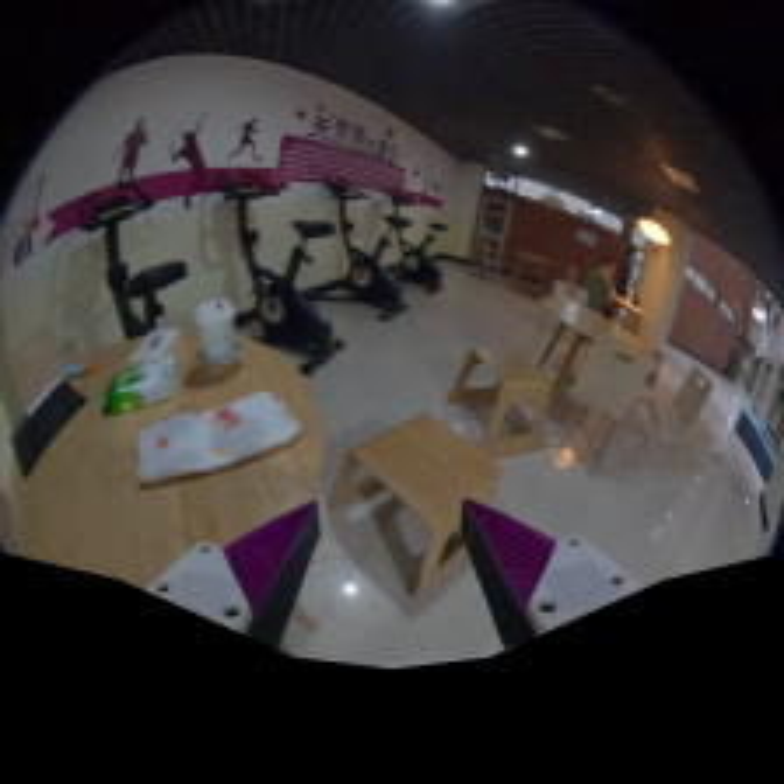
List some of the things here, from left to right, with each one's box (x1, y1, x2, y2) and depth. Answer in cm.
white patterned towel: [136, 392, 301, 483]; 48.4 cm
white cup: [196, 301, 234, 364]; 54.6 cm
black exercise bike: [217, 172, 343, 374]; 215.2 cm
black exercise bike: [315, 178, 410, 322]; 325.9 cm
wooden stool: [329, 413, 500, 595]; 96.6 cm
black exercise bike: [385, 189, 448, 294]; 434.3 cm
wooden stool: [448, 350, 553, 458]; 156.1 cm
wooden chair: [567, 332, 654, 472]; 142.9 cm

